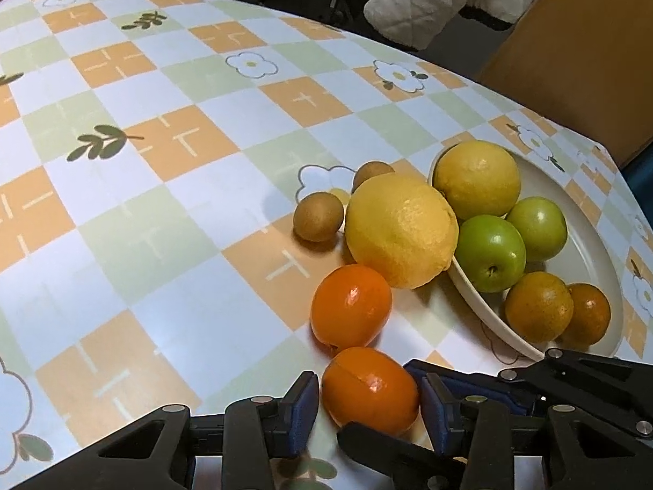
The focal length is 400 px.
**For a person standing where the camera is and facing the same way, which hand, right or left, is farther from the plate at (583, 259)?**
left

**A crop window starts centred on the image; to move it farther from the plate at (583, 259), should it slide right or left?**
left

